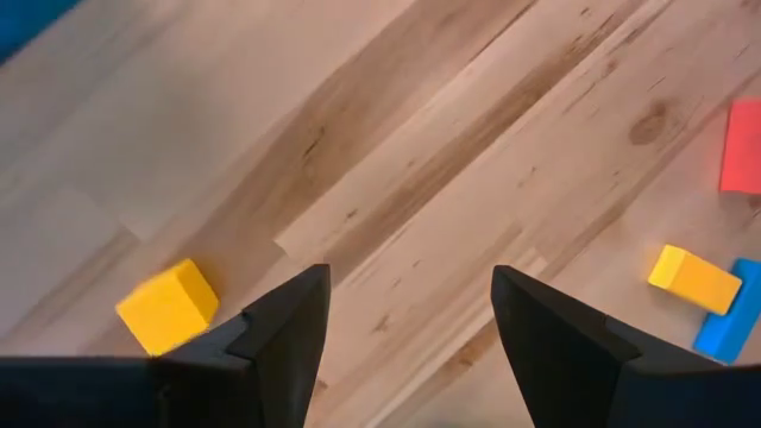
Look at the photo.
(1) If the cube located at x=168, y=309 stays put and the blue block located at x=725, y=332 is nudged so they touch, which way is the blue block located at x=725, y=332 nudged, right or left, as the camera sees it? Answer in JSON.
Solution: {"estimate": "left"}
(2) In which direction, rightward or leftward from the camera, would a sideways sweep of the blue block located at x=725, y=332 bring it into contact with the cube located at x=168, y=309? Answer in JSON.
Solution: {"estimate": "leftward"}
